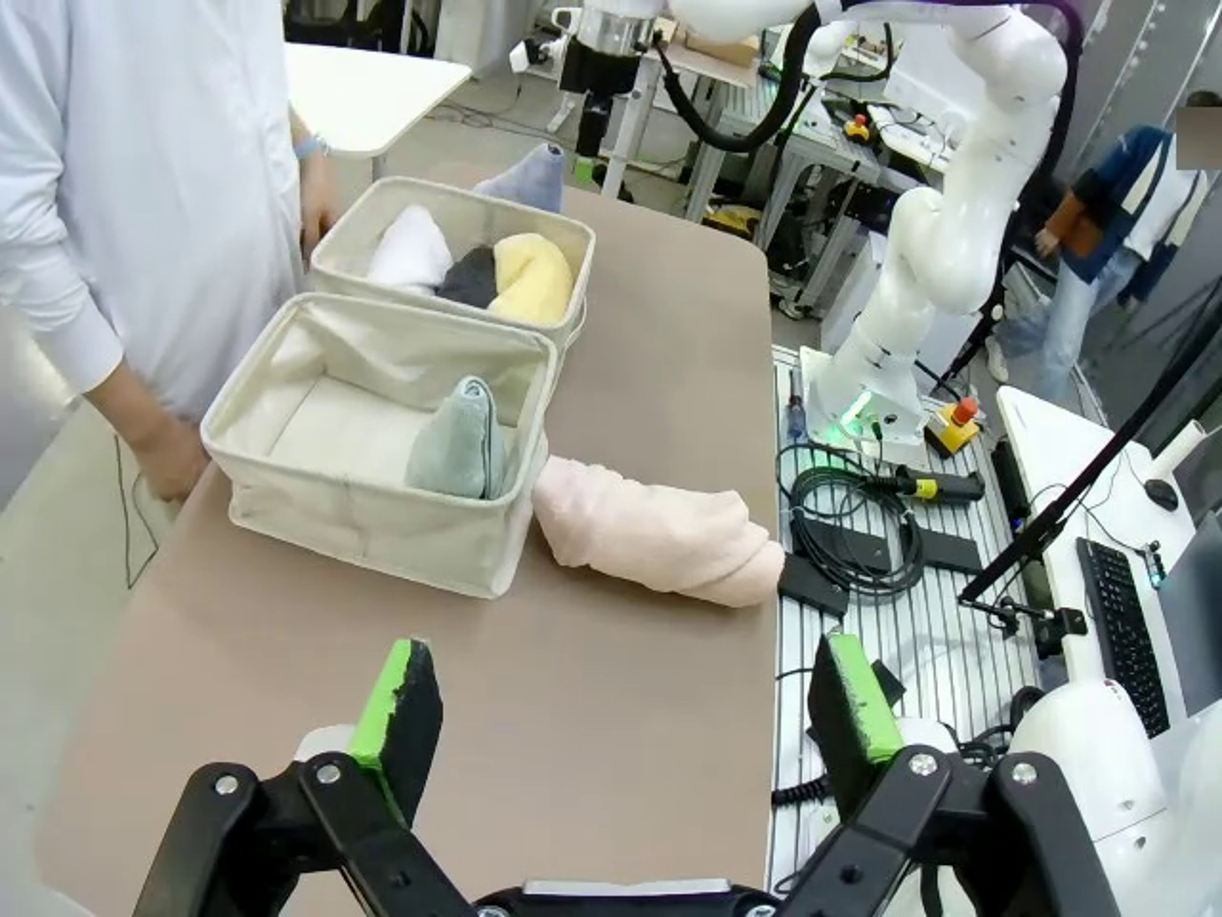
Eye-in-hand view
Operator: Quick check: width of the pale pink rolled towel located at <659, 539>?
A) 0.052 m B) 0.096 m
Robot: B)
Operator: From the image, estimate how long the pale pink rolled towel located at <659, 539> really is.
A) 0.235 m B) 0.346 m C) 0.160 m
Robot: A)
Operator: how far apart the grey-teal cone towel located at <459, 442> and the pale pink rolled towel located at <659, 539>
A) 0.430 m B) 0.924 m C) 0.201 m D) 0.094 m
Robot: C)
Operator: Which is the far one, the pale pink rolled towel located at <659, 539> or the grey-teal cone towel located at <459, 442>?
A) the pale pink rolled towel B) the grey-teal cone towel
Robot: A)
